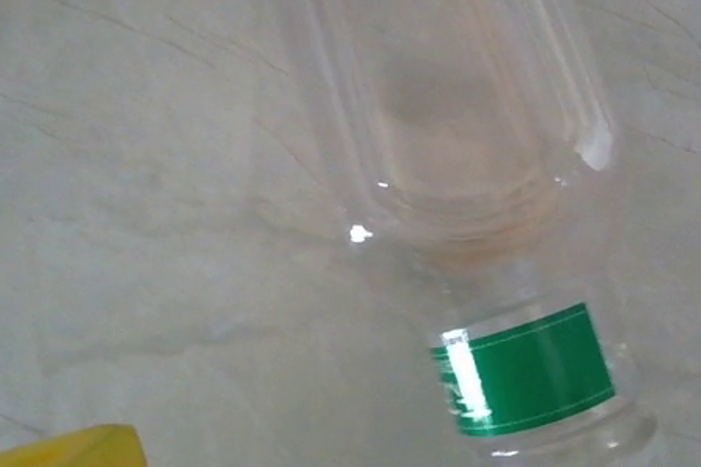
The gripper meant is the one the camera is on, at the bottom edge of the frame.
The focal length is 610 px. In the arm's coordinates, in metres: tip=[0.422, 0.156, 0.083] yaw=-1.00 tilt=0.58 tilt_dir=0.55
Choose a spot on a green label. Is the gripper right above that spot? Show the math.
Green label: at (524, 377)
Spot straight below the gripper: (435, 392)
Error right in the picture ≈ 0.016 m
Error up in the picture ≈ 0.010 m
Picture right, in the arm's axes = (cos(yaw), sin(yaw)) = (cos(-1.00), sin(-1.00)) = (0.540, -0.841)
Picture up, in the arm's axes = (-sin(yaw), cos(yaw)) = (0.841, 0.540)
Move = error right * picture right + error up * picture up = 0.016 * (0.540, -0.841) + 0.010 * (0.841, 0.540) = (0.017, -0.008) m
Goal = tip + move = (0.422, 0.156) + (0.017, -0.008) = (0.439, 0.148) m
Length of the move = sqrt(0.017^2 + (-0.008)^2) = 0.019 m
Lined up (within 0.02 m)? 0.019 < 0.02, so yes
